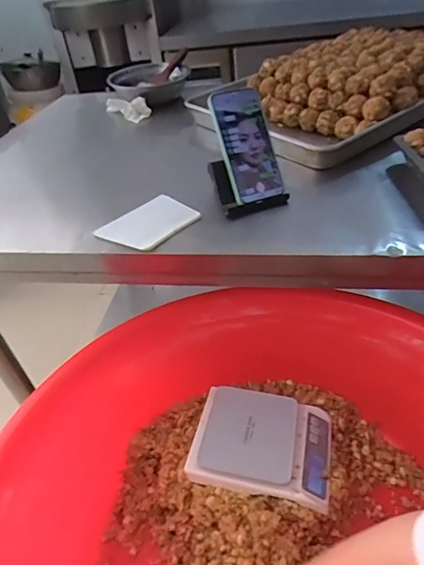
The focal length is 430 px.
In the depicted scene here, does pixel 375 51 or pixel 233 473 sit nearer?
pixel 233 473

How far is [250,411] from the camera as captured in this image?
62.3 cm

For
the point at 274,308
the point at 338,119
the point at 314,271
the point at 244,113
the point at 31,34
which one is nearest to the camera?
the point at 314,271

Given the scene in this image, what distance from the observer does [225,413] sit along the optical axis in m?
0.62

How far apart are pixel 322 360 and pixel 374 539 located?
33.4 cm

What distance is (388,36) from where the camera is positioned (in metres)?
0.91

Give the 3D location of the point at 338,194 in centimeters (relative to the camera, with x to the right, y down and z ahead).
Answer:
(20.2, -14.1, 67.9)

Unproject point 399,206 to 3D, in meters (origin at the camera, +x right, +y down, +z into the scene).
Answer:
(0.270, -0.110, 0.613)

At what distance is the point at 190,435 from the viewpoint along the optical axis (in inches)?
24.65

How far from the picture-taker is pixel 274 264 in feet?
1.74

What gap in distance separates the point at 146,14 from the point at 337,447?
1.53 meters

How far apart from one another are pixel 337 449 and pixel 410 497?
108 millimetres

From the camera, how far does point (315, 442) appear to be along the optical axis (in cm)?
60.3

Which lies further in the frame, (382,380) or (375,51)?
(375,51)

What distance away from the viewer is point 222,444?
58.0 centimetres

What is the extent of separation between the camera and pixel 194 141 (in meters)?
0.89

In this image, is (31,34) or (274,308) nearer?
(274,308)

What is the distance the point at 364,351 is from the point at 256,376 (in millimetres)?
178

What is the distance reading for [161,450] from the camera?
62.1cm

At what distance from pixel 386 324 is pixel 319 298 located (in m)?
0.10

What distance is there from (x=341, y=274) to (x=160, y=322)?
26.7 cm

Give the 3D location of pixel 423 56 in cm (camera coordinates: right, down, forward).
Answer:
(38.5, -41.1, 77.3)

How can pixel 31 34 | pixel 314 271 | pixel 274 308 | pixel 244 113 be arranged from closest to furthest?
1. pixel 314 271
2. pixel 244 113
3. pixel 274 308
4. pixel 31 34
